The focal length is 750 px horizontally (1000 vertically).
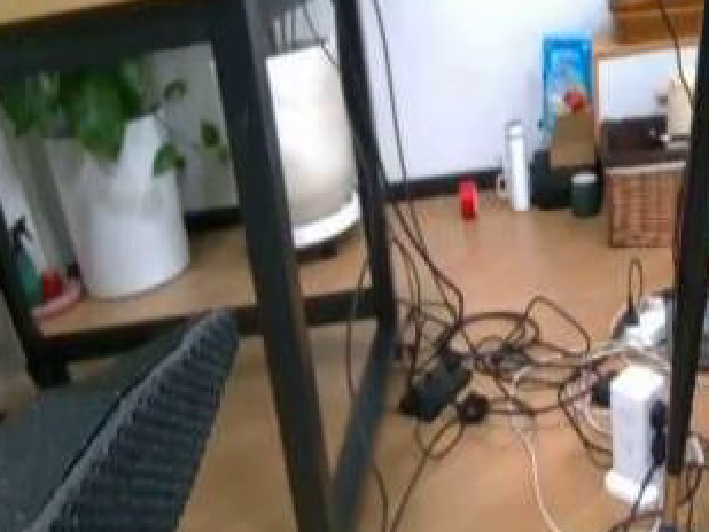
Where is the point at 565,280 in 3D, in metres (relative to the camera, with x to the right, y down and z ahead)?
(0.584, 0.031, 1.983)

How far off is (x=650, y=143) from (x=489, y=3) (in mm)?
769

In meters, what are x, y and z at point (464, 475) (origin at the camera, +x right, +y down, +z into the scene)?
(0.214, 0.301, 1.393)

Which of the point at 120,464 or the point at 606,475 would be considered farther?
the point at 606,475

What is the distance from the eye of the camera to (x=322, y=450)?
111.5 cm

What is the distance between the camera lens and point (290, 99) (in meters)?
2.37

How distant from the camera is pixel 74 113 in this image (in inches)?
93.61

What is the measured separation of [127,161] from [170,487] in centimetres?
242.6

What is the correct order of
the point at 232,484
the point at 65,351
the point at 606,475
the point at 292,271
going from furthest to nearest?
the point at 65,351 > the point at 232,484 > the point at 606,475 > the point at 292,271

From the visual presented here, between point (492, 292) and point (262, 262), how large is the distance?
1126 millimetres

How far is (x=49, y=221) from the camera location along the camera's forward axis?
2.68 m

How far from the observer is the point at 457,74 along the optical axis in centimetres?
267.8

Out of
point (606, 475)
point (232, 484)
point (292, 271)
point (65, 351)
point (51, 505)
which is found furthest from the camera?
point (65, 351)

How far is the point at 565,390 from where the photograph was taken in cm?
154.6

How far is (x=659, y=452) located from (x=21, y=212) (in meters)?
2.21

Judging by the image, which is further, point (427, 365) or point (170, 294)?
point (170, 294)

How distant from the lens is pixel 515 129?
7.943ft

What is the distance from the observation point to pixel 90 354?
1.98 meters

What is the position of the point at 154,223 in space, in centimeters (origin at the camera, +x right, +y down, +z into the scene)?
(-62.3, -9.6, 254.7)

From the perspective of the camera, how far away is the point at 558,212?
242.4 centimetres

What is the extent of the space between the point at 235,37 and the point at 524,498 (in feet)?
2.50

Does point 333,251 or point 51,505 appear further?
point 333,251

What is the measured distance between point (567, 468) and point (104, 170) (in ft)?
5.50
